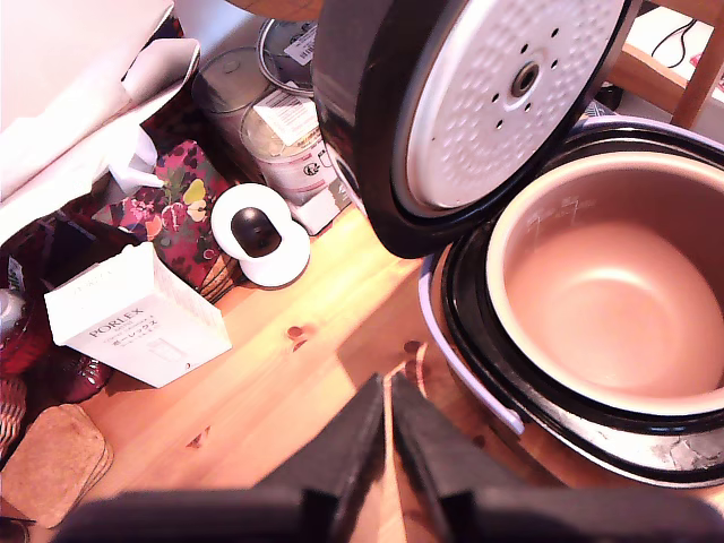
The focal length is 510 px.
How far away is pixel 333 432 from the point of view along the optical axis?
0.098m

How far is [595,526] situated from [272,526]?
0.108 feet

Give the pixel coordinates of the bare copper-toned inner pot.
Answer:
(611,284)

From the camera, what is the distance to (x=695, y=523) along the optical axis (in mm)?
52

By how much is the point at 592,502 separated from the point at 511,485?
25mm

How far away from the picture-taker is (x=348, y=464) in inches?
3.41

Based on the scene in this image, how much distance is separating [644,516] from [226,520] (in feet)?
0.142

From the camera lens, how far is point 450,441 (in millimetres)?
93

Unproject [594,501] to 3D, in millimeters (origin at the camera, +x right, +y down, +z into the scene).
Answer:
(25, 25, 55)

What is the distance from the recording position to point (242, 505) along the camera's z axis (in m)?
0.057

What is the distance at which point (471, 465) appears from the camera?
0.085m

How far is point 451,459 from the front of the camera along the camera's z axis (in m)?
0.087

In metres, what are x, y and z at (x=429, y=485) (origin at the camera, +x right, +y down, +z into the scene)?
(0.010, 0.034, 0.081)

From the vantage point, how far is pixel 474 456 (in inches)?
3.47
